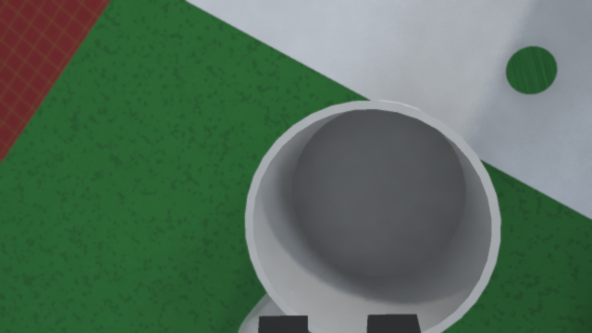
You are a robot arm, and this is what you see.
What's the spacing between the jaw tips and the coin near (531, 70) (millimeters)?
177 mm
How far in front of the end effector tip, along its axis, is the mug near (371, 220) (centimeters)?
12.6 cm
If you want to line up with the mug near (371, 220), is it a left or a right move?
right
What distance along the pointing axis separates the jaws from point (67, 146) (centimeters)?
17.1 cm
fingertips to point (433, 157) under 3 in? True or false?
false
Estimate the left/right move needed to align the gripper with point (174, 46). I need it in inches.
left by 2.9 in
